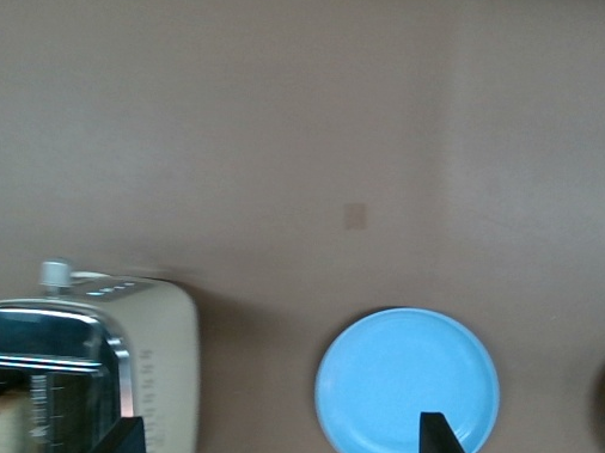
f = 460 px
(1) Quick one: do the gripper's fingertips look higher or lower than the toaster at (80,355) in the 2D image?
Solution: Lower
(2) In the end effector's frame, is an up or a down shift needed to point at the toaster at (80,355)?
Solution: Down
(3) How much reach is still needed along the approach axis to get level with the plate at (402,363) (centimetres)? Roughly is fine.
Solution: 35 centimetres
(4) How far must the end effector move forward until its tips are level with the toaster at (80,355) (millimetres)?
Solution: 202 millimetres
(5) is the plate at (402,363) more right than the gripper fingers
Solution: Yes
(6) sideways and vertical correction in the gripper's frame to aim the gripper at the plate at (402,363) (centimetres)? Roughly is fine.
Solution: Right 11 centimetres; down 10 centimetres
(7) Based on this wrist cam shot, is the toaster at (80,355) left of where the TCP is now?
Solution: Yes
